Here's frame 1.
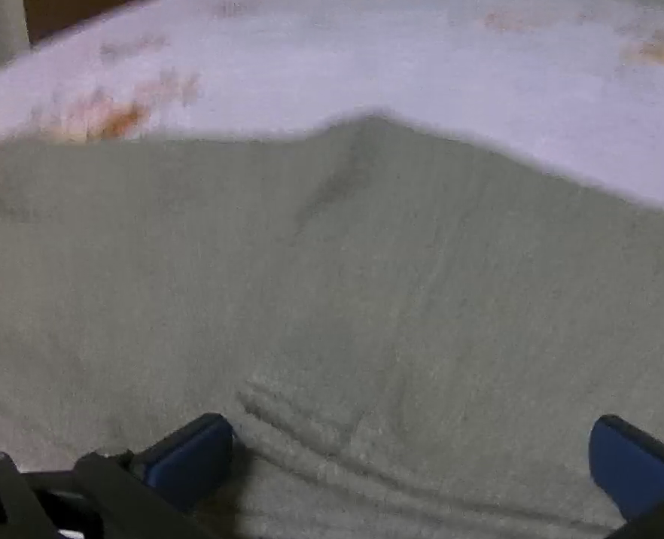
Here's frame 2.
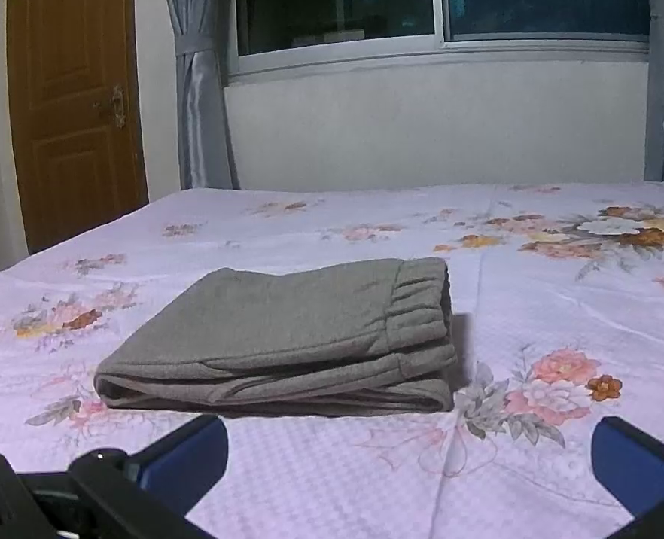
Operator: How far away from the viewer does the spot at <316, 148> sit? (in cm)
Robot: 204.2 cm
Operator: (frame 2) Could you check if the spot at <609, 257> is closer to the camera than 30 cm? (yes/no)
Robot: No
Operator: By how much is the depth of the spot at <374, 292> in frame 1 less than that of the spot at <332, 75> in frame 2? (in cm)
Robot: 176.5 cm
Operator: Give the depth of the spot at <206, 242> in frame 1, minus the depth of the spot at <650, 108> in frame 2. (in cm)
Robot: -142.0 cm
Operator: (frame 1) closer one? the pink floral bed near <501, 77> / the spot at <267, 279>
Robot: The spot at <267, 279>
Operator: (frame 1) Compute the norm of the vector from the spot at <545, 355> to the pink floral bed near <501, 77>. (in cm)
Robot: 34.0 cm
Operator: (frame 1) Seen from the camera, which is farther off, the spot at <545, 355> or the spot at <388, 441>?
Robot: The spot at <545, 355>
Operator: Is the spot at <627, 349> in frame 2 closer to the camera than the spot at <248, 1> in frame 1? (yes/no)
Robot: Yes
